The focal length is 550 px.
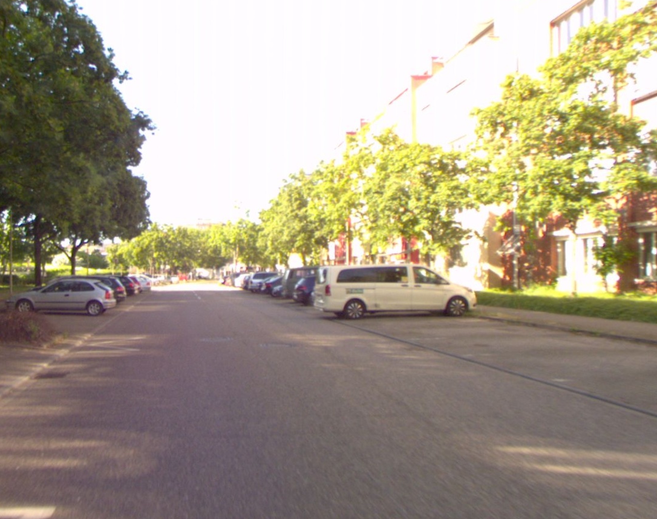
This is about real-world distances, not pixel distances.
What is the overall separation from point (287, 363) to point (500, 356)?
4.44m

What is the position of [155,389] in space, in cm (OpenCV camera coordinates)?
(-256, 190, 760)

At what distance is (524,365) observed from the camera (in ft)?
36.1

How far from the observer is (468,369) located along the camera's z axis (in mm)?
10619

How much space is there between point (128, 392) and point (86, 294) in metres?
13.1

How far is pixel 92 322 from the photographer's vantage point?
1734cm

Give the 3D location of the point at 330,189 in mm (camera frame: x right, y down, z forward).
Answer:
(-453, -4683, 38308)

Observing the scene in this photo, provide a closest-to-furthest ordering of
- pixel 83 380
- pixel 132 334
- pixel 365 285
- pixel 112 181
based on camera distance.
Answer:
pixel 83 380 → pixel 132 334 → pixel 365 285 → pixel 112 181

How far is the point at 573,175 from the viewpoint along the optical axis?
1928 cm

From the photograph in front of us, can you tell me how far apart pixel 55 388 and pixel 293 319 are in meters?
12.8

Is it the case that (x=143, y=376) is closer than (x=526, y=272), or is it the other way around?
(x=143, y=376)

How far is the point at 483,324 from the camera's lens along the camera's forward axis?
18.5 meters

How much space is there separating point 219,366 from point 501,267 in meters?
27.8

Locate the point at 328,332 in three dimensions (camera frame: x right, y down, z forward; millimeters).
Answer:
(-226, 2045, 15788)

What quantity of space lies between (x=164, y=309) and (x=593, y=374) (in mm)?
18286

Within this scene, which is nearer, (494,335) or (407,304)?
(494,335)

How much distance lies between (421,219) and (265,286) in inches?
470

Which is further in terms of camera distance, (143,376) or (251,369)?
(251,369)

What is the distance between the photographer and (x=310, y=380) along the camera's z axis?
8610 millimetres

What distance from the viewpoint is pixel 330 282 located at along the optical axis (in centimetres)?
1919

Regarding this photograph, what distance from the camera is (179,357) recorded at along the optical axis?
1052 cm

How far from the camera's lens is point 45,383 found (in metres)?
7.86

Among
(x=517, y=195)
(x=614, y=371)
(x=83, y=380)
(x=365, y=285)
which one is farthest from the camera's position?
(x=517, y=195)
